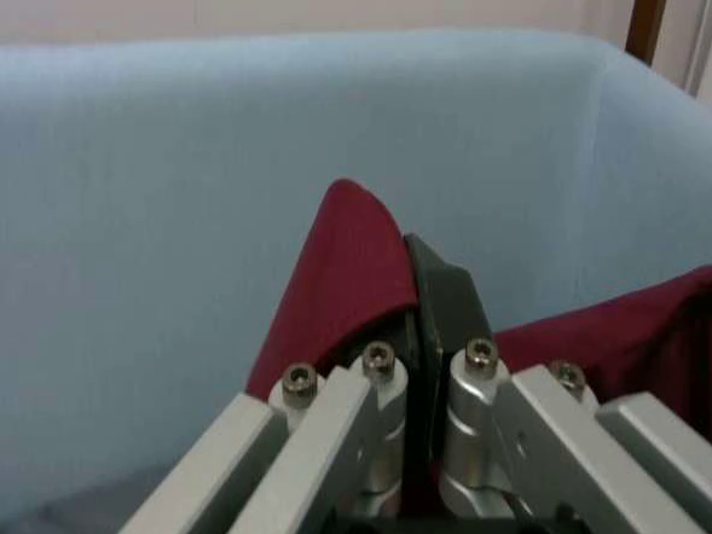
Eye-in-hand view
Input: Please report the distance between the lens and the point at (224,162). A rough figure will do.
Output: 0.46 meters
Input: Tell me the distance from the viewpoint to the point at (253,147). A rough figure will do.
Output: 0.47 meters
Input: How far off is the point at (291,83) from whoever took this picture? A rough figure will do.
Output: 0.47 meters
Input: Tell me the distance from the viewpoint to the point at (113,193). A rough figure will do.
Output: 0.43 meters
